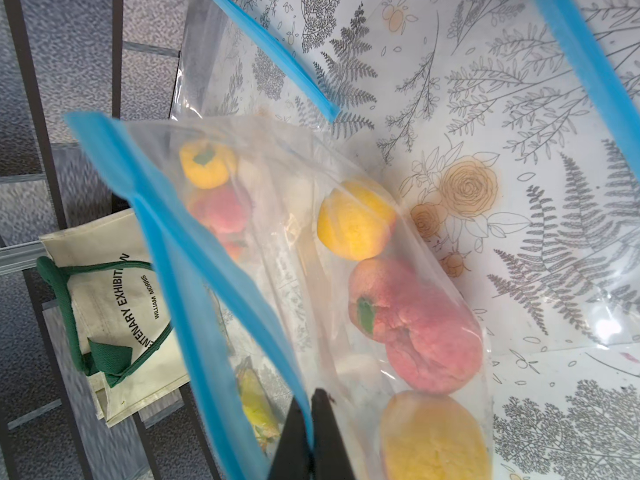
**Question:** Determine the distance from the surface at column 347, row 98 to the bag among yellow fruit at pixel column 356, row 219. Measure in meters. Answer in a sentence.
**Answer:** The 3D distance between the surface at column 347, row 98 and the bag among yellow fruit at pixel column 356, row 219 comes to 0.121 meters.

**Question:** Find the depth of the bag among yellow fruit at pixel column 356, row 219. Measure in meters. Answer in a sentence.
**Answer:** In this image, the depth of the bag among yellow fruit at pixel column 356, row 219 is roughly 0.223 meters.

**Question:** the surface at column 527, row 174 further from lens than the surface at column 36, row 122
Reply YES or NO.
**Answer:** NO.

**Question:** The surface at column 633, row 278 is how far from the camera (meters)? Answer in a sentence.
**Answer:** In this image, the depth of the surface at column 633, row 278 is roughly 0.173 meters.

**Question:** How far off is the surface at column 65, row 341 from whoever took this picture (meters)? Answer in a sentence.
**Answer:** From where the picture was taken, the surface at column 65, row 341 is about 0.570 meters away.

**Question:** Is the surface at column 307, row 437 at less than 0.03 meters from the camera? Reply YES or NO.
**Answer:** NO.

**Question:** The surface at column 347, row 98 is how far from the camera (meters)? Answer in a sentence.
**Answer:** The surface at column 347, row 98 is at a depth of 0.276 meters.

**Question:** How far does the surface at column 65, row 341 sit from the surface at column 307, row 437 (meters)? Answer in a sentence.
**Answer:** Taking depth into account, the surface at column 307, row 437 and the surface at column 65, row 341 are 0.728 meters apart.

